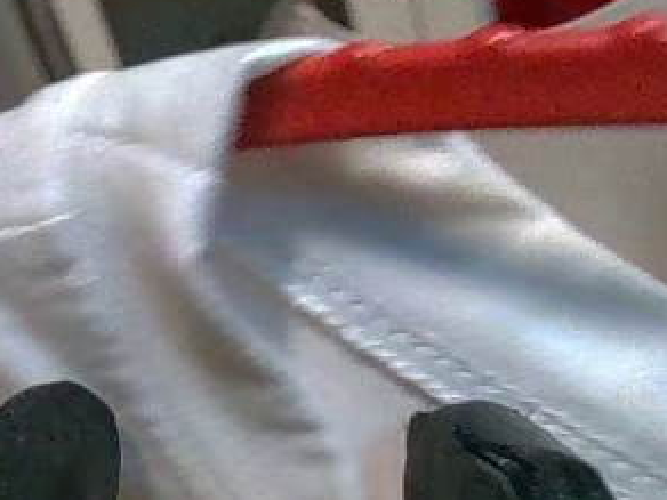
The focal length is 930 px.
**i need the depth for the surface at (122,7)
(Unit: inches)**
~35.8 in.

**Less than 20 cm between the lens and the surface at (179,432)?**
Yes.

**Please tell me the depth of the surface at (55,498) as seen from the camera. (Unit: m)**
~0.070 m.

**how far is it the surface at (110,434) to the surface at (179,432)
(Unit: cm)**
~2.8 cm.

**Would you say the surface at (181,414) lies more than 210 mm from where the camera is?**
No.

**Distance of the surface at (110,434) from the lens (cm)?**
~8.7 cm.

